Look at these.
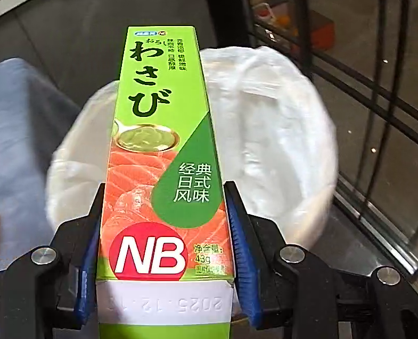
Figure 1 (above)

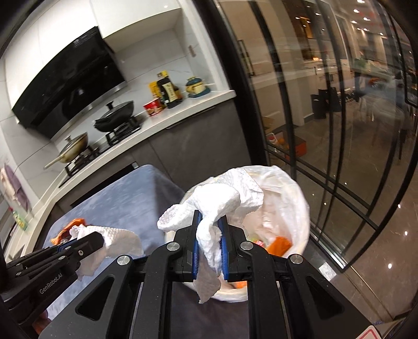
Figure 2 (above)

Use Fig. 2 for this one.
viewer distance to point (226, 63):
73.4 centimetres
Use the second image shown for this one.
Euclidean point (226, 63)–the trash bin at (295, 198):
82.2 centimetres
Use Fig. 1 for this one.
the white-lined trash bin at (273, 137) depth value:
34.5 centimetres
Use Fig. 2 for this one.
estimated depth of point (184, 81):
118.6 centimetres
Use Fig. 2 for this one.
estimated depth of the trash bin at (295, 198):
24.4 centimetres
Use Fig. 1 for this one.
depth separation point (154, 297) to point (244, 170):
36.7 centimetres
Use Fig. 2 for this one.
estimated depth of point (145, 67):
101.9 centimetres
